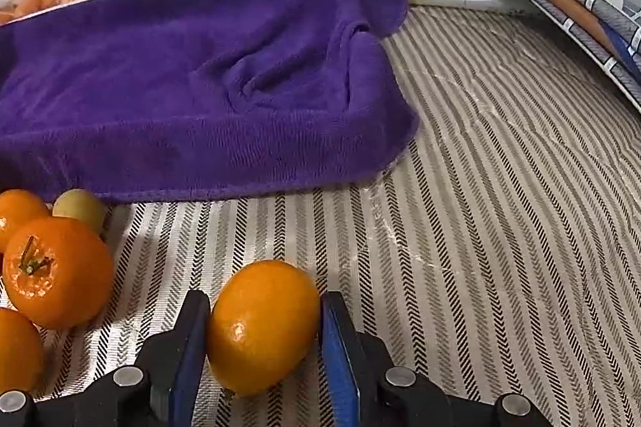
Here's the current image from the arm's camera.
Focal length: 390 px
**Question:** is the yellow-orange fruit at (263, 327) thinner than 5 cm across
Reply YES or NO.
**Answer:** YES

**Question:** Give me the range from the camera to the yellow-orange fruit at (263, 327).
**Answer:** 9.9 cm

